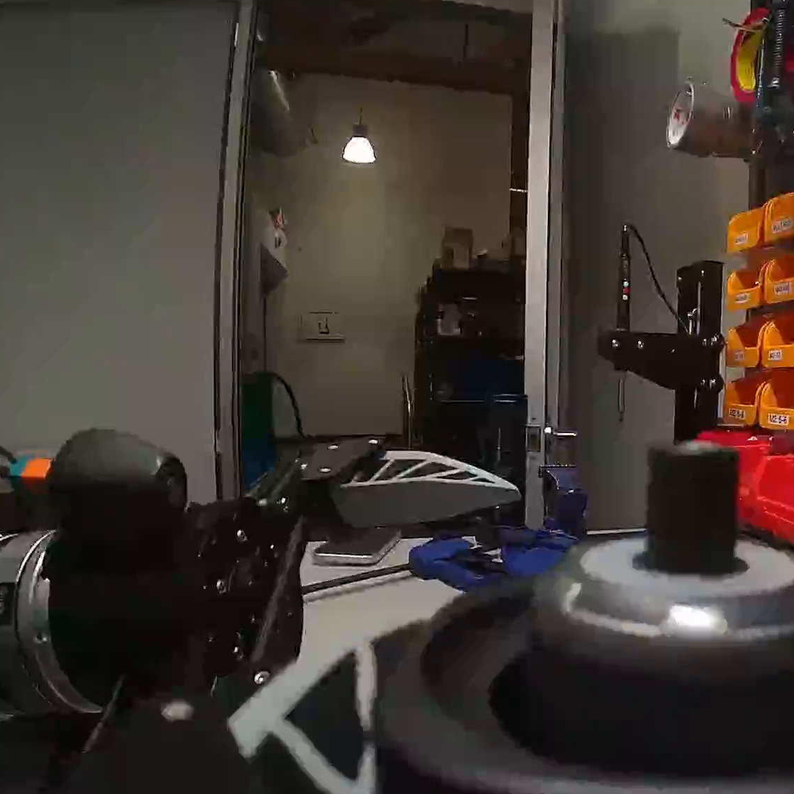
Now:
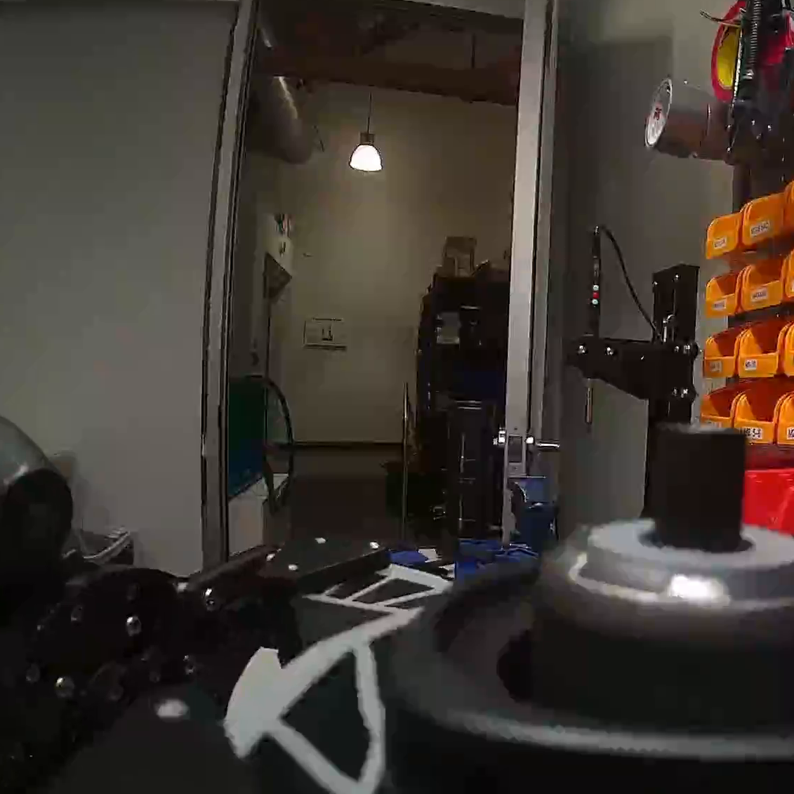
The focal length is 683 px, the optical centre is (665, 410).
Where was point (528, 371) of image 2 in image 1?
[545, 362]
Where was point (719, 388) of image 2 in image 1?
[742, 377]
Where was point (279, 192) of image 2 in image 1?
[271, 185]
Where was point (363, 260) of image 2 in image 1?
[362, 254]
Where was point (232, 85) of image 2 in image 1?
[236, 83]
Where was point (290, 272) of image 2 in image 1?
[285, 267]
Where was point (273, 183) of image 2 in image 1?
[264, 177]
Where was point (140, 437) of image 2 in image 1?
[153, 434]
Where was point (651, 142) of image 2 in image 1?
[672, 143]
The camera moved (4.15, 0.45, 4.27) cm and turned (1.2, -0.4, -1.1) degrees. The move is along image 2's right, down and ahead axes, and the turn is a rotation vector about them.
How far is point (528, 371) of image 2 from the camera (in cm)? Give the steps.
Match in image 1: (545, 362)
Lens distortion: small
With the camera's turn undone = (545, 362) rotated by (-1.2, 0.4, 1.1) degrees = (551, 374)
Disparity in x = 551 − 528 = 23 px
Pixels from centre = 551 − 665 = -114 px
Depth = (focal length × move right − pixels from centre × move ahead) ÷ disparity = (683 × 4.15 − (-114) × 4.27) ÷ 23 = (2834.45 − (-486.78)) ÷ 23 = 3321.23 ÷ 23 = 144.4 cm
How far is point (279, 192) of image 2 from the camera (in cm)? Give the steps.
Match in image 1: (271, 185)
Lens distortion: too large to triangulate
Depth ≈ 388.5 cm
